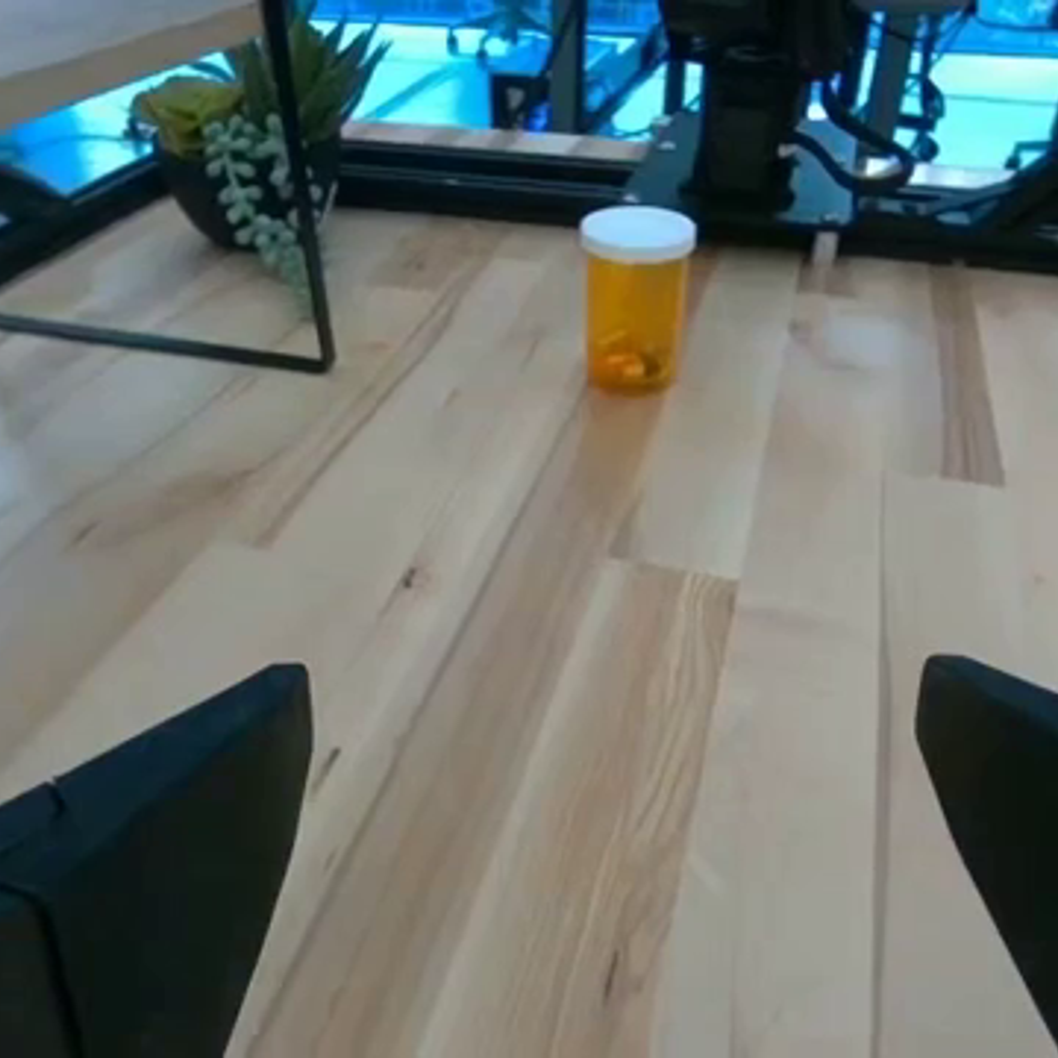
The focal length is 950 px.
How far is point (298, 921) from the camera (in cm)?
21.5
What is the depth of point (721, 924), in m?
0.21
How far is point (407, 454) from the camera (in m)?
0.37
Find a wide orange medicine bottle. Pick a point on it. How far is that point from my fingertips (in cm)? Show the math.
Where the fingertips would meet: pixel (615, 703), depth: about 11.0 cm
Wide orange medicine bottle: pixel (639, 236), depth: about 37.2 cm
Ahead = object depth - fingertip depth = 37.2 - 11.0 = 26.2 cm
Right of the fingertips: about 3.4 cm
Down from the fingertips: about -13.7 cm
Distance = sqrt(ahead^2 + right^2 + down^2) = sqrt(26.2^2 + 3.4^2 + (-13.7)^2) = 29.8 cm
